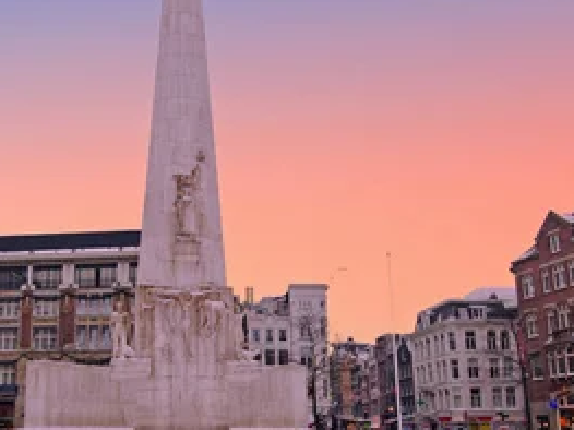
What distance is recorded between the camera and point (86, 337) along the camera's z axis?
222ft

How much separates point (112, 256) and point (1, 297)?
12.4 meters

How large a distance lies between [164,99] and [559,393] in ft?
138

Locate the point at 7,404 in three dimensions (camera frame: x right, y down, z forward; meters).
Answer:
(-27.10, 18.37, 63.30)

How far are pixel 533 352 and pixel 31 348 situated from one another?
45725mm

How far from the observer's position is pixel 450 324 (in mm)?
73207

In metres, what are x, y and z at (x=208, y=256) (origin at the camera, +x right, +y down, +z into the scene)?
(-2.54, 1.34, 22.05)

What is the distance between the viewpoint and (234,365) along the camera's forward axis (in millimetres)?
20755

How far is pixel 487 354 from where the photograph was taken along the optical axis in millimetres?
71803

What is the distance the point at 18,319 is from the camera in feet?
223

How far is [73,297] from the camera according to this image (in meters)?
68.6

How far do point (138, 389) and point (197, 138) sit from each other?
8.33 metres

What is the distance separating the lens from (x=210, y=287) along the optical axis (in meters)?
21.5

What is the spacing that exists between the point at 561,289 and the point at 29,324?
48.2 metres

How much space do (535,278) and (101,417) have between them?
45824mm

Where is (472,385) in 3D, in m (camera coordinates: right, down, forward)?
(18.00, 17.05, 71.23)

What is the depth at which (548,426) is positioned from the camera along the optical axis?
180 ft

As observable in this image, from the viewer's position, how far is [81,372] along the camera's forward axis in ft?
66.4
